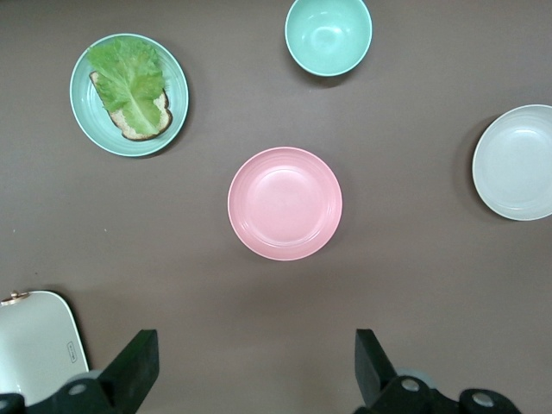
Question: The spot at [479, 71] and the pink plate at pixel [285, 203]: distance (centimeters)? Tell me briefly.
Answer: Around 40.1 cm, point to point.

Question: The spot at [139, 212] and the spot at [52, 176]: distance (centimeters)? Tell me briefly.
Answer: Around 16.9 cm, point to point.

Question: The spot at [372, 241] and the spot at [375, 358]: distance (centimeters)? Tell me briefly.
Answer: Around 50.3 cm, point to point.

